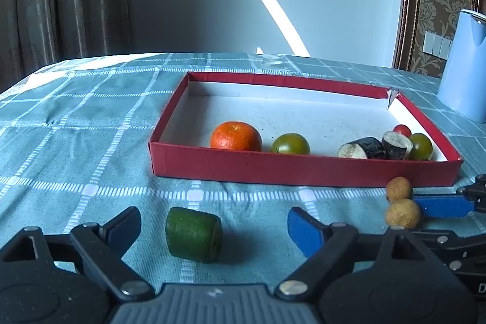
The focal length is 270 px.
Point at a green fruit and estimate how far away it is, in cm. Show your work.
Location: (290, 143)
Opposite edges: (273, 142), (308, 144)
Size in the image = √((308 − 273)² + (144 − 142)²) = 35 px
Real size ≈ 3.0 cm
Distance from the camera = focal length × real size / size in the image = 270 × 3.0 / 35 = 23.1 cm
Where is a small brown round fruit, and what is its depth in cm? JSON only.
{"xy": [404, 212], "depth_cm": 15.6}
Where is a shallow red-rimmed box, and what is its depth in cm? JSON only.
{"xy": [332, 114], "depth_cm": 33.3}
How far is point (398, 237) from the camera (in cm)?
7.6
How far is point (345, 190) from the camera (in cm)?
21.5
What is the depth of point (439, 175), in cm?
19.7
